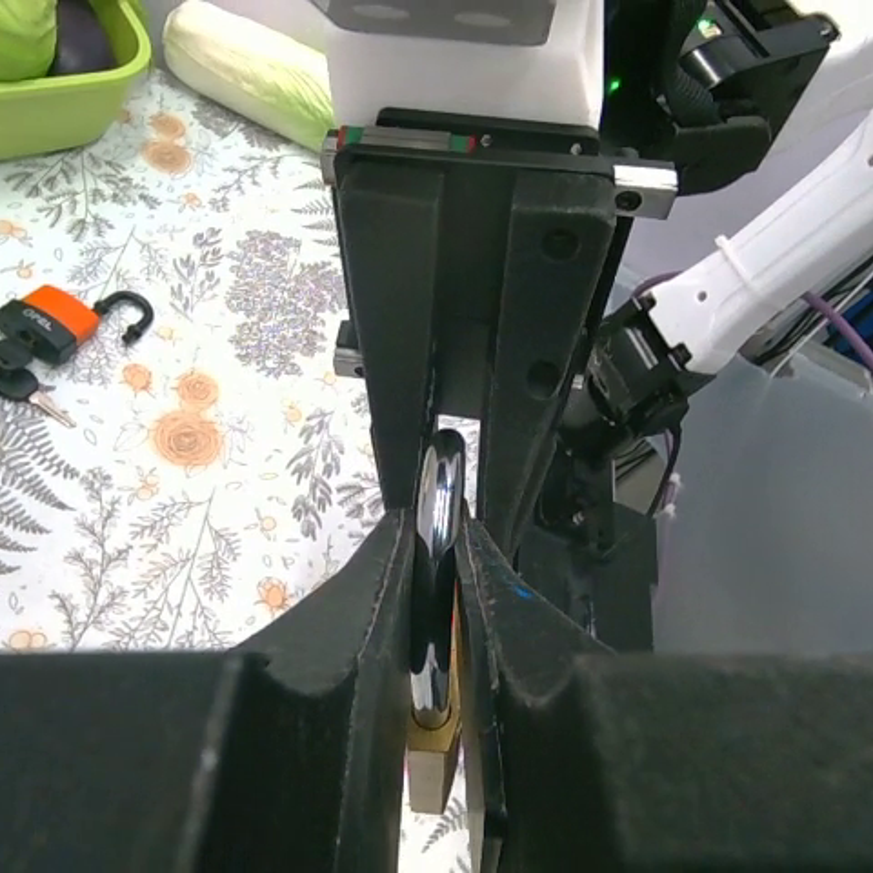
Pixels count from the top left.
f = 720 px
viewer distance to the padlock at pixel (51, 322) = 438mm
left or right the padlock at pixel (51, 322) = left
